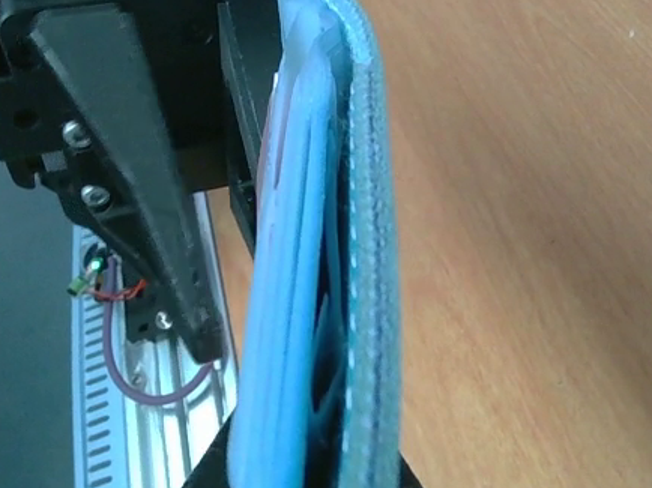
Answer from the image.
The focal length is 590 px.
- How far does pixel (129, 39) lie from the point of view of this shot?
- 12.2 centimetres
- What's the depth to pixel (172, 156)?
- 11.7 centimetres
- Find the distance between pixel (646, 398) and the camera.
- 36.2 centimetres
